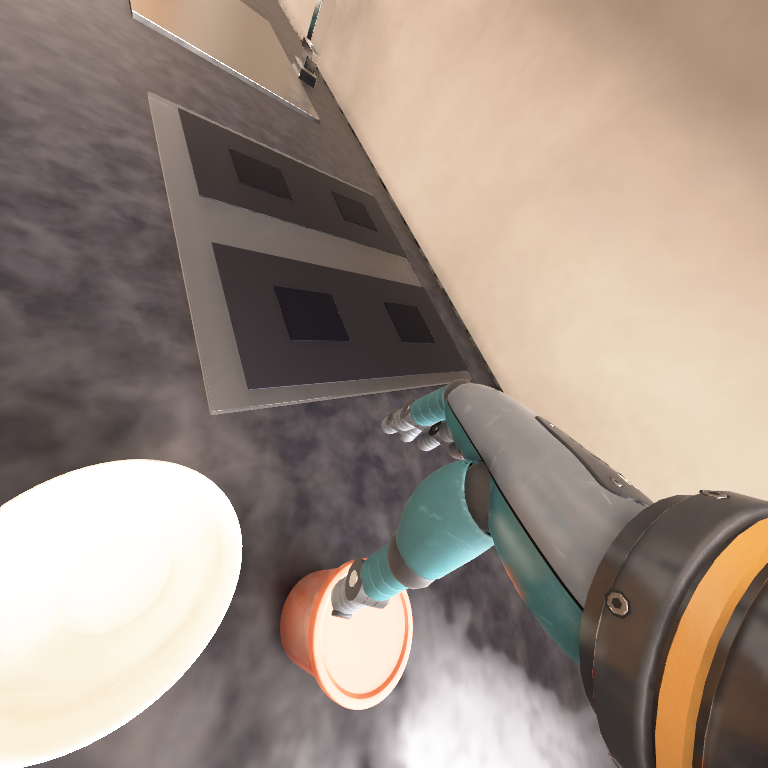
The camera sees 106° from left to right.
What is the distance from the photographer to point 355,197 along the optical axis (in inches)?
29.19

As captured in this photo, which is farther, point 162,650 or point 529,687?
point 529,687

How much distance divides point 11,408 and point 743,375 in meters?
0.84

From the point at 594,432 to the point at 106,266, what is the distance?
0.79 m

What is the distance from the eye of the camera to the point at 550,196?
0.57m

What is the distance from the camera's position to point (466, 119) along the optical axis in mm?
694

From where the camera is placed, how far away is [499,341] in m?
0.68

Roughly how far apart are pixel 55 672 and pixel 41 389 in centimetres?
20.7

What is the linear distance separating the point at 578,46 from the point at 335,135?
67.9cm

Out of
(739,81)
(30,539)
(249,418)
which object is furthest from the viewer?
(739,81)

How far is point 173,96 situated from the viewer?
1.800 feet

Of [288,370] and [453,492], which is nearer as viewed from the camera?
[453,492]

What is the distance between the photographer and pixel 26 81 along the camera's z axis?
385 millimetres

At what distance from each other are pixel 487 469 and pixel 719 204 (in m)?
0.63

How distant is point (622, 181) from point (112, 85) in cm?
87.2

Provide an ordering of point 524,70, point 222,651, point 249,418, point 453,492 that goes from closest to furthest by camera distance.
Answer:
point 453,492 < point 222,651 < point 249,418 < point 524,70

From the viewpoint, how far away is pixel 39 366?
25.1 cm

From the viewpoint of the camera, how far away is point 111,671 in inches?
7.27

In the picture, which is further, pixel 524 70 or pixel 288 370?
pixel 524 70

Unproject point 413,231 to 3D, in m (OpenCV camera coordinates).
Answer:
(0.088, -0.453, 0.847)

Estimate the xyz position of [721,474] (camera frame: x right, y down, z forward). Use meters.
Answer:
(0.513, 0.138, 0.433)

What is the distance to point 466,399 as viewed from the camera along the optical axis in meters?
0.12

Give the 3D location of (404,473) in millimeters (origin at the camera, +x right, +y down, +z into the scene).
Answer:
(30, 130, 414)
